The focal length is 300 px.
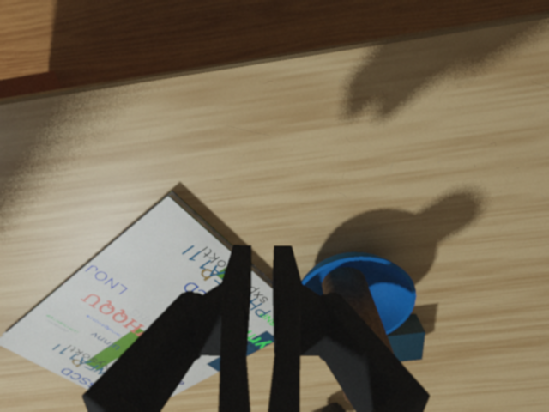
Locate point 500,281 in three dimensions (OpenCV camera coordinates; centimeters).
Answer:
(19.1, 6.3, 25.5)

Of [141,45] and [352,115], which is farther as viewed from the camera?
[141,45]

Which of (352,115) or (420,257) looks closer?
(352,115)

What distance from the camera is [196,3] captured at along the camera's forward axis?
855 mm

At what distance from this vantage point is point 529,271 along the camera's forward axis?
25.0cm

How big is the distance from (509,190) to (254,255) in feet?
0.62

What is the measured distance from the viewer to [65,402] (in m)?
0.34

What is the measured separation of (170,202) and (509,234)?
0.25 m

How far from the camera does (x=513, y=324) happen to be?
28.1 centimetres

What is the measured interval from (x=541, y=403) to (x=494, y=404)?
5.4cm

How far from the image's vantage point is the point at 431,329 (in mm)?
284

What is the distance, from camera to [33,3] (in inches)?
33.66

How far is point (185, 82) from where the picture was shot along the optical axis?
17.7 cm

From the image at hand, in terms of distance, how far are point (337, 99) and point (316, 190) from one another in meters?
0.06

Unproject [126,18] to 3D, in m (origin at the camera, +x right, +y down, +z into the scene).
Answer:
(-0.427, -0.541, 0.873)

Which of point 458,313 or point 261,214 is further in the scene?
point 458,313

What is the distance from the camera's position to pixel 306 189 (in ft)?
0.69
